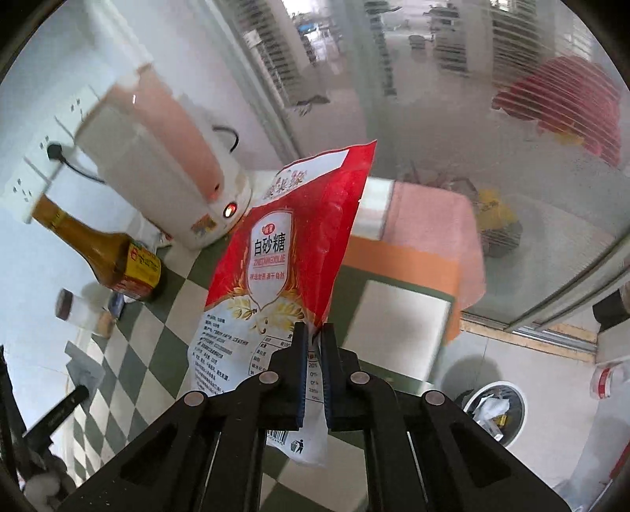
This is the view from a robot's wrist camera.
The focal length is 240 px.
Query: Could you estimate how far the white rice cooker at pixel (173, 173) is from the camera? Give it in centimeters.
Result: 19.7
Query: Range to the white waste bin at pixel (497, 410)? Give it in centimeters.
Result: 49.5
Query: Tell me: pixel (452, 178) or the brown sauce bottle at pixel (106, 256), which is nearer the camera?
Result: brown sauce bottle at pixel (106, 256)
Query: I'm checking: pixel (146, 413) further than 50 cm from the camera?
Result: nope
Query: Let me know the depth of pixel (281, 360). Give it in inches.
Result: 3.5
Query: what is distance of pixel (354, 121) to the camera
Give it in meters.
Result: 0.336
